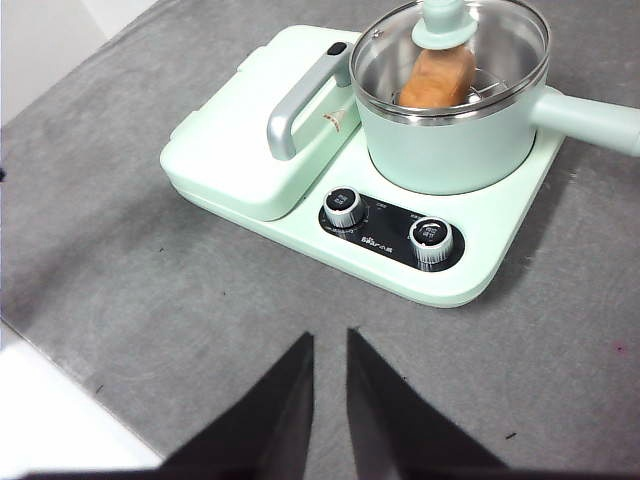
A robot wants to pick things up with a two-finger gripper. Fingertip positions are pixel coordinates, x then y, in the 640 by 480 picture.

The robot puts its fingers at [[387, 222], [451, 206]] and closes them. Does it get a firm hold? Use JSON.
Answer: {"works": false, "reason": "misses"}

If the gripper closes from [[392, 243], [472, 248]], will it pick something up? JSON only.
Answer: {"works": true}

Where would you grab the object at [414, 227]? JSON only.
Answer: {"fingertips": [[397, 245], [465, 240]]}

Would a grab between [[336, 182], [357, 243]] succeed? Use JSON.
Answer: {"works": true}

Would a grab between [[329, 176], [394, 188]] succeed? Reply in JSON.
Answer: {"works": false, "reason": "misses"}

